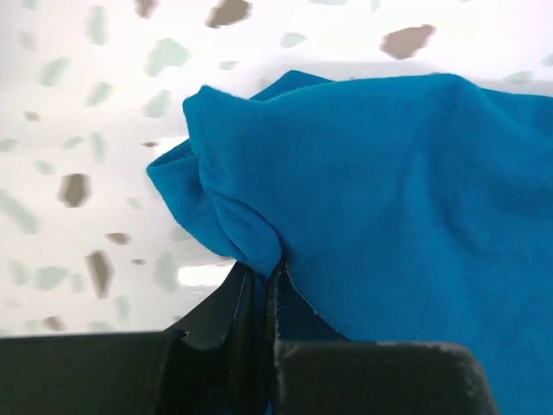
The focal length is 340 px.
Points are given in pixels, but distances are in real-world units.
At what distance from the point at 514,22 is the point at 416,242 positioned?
9.5cm

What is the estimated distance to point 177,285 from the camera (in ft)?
0.568

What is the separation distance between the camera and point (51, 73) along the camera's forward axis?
16.3cm

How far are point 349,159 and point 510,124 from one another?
2.45 inches

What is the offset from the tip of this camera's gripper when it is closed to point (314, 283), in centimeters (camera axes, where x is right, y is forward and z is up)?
(2.2, 0.2, -0.8)

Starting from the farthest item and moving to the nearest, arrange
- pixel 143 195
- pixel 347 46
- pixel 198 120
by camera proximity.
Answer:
pixel 143 195 → pixel 347 46 → pixel 198 120

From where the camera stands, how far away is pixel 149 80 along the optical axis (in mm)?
157

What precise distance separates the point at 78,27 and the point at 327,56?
0.119 m

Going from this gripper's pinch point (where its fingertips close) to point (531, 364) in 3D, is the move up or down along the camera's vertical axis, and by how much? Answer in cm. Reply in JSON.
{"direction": "down", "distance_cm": 4.2}

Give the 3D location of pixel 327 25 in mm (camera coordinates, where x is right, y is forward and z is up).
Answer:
(19, 142, 78)

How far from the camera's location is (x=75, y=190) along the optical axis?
17.2cm

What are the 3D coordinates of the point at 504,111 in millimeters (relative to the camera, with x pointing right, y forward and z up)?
(87, 130, 39)

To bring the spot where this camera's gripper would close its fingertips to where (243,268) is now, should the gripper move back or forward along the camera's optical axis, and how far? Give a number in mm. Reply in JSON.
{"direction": "back", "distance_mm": 21}

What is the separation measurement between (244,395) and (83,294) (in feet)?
0.501

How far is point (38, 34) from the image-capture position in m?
0.161

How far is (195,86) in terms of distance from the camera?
0.507 ft

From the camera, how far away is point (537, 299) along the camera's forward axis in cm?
14.1

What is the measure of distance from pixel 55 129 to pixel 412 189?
0.569 feet

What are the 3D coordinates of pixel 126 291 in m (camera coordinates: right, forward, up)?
(-0.083, 0.178, -0.043)

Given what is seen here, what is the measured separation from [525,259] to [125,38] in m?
0.202

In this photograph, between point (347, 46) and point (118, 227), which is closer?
point (347, 46)

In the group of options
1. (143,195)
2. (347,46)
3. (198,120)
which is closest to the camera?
(198,120)

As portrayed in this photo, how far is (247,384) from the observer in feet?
0.229

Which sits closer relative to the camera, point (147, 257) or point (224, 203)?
point (224, 203)

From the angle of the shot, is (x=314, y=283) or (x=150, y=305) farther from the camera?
(x=150, y=305)

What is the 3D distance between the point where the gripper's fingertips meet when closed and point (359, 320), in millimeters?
49

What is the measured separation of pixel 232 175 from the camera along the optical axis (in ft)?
0.412
